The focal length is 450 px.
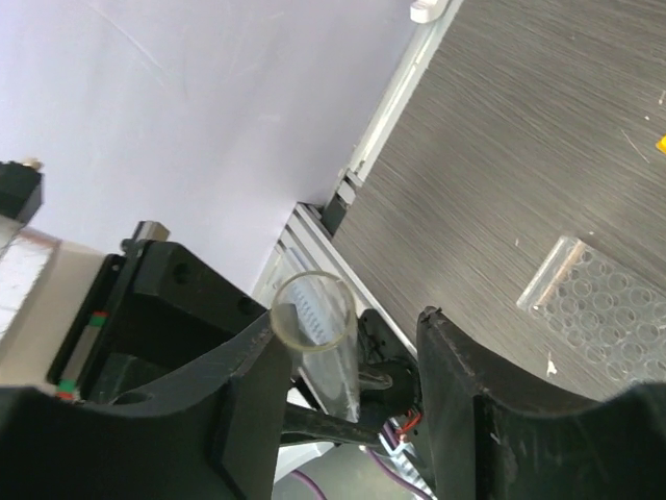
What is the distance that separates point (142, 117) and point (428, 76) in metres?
0.322

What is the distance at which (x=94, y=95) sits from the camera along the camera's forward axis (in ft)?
1.505

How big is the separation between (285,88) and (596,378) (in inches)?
18.16

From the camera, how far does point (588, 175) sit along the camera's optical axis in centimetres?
38.3

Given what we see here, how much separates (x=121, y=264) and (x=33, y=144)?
0.373m

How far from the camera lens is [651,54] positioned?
1.145 ft

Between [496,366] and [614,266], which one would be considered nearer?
[496,366]

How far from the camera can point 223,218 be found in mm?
643

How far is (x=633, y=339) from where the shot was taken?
0.346m

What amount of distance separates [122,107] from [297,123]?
21.1 cm

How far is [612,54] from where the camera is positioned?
372mm

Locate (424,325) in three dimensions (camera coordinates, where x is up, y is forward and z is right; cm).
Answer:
(-2.1, 12.1, 2.5)

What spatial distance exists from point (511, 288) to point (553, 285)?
4.3cm

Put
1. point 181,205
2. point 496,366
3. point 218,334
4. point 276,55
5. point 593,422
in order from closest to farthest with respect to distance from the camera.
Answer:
point 593,422
point 496,366
point 218,334
point 276,55
point 181,205

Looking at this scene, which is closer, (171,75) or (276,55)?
(171,75)

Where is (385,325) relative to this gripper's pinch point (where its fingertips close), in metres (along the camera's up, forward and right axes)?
(-0.073, 0.402, 0.059)

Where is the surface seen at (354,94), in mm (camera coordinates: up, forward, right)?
(211, 613, 30)

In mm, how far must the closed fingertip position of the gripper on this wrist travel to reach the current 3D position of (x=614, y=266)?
313

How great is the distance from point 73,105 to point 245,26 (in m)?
0.190

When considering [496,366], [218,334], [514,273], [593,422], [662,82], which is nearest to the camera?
[593,422]

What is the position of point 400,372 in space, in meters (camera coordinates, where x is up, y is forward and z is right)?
(-0.138, 0.503, 0.077)

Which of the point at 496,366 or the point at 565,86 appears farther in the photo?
the point at 565,86

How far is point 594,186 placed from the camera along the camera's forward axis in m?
0.379

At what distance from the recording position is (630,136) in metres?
0.359

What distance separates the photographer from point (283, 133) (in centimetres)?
60.4

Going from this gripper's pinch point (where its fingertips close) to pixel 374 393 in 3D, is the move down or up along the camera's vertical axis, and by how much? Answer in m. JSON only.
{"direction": "down", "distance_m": 0.117}

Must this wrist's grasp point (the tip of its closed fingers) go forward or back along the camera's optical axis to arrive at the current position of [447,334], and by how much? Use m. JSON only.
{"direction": "back", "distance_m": 0.042}
